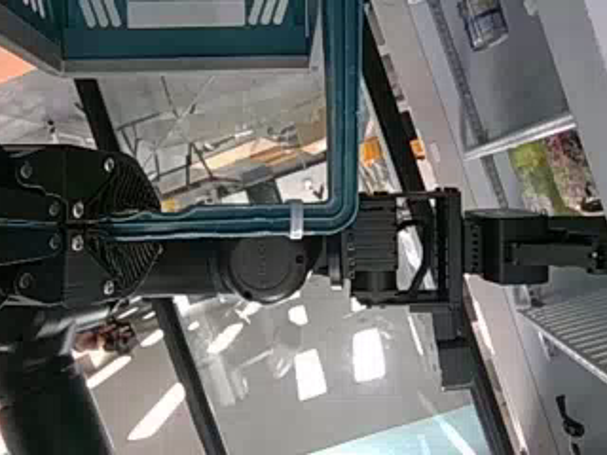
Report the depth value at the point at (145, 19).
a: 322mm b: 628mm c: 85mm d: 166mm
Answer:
a
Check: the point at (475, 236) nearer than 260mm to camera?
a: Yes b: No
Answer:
b
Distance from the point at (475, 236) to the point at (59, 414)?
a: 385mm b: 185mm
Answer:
a
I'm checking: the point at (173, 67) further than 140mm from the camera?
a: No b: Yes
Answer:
b
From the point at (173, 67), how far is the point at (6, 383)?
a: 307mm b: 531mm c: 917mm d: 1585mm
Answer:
a
